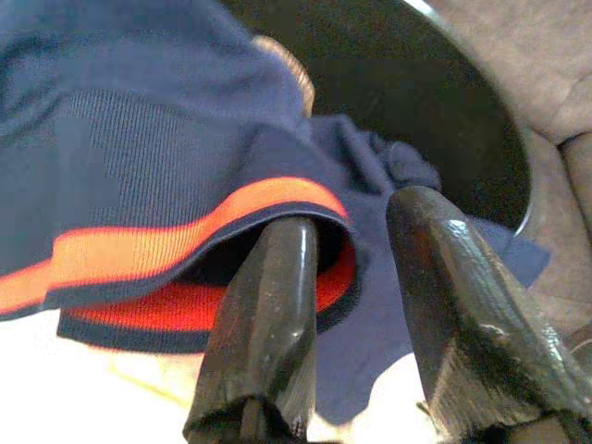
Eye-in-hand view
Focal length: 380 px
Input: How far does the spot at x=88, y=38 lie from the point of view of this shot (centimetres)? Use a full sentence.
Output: The z-distance from the camera to the spot at x=88, y=38 is 12 centimetres.
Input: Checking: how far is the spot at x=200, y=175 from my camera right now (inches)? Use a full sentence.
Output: Looking through the camera, the spot at x=200, y=175 is about 4 inches away.
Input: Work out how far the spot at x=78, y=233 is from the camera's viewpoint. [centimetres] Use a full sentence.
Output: The spot at x=78, y=233 has a depth from the camera of 9 centimetres.
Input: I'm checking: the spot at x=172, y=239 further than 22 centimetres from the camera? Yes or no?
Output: No.
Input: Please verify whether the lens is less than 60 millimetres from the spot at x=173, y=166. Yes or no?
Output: No.
